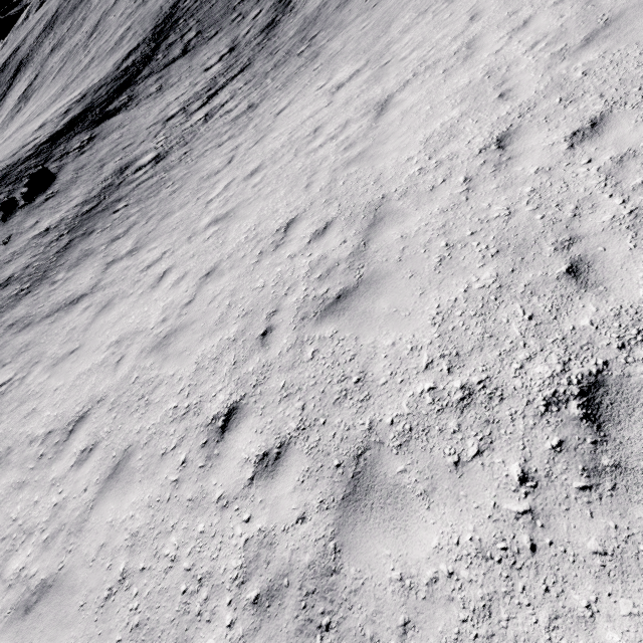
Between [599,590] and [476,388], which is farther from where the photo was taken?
[476,388]

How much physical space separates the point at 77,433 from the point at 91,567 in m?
2.88

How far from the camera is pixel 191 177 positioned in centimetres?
1291

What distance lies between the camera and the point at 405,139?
6641 mm

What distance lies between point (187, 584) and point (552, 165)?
670 cm

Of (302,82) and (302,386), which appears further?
(302,82)

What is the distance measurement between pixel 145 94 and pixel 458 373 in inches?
1162

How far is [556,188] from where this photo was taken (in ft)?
13.1

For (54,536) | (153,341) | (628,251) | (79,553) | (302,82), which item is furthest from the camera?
(302,82)

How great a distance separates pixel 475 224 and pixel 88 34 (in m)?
65.4

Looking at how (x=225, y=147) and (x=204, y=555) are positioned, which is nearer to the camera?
(x=204, y=555)

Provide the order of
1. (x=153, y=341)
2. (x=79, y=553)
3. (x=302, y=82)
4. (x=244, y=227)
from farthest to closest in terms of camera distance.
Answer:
1. (x=302, y=82)
2. (x=244, y=227)
3. (x=153, y=341)
4. (x=79, y=553)

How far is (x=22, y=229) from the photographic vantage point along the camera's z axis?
59.6ft

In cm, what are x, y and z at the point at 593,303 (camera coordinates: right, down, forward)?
(258, -17, 305)

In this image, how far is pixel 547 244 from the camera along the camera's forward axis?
3.65 metres

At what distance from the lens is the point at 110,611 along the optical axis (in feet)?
12.3

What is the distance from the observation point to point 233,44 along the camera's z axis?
2028cm

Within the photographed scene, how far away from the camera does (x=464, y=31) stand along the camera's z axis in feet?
25.5

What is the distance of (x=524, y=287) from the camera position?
350 cm

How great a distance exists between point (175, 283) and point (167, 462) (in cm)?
482

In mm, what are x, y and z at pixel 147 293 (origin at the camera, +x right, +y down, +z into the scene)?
(-4655, -738, 8586)

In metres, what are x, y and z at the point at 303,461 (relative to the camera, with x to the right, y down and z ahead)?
(-0.20, 1.60, 3.67)

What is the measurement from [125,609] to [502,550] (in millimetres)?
4123
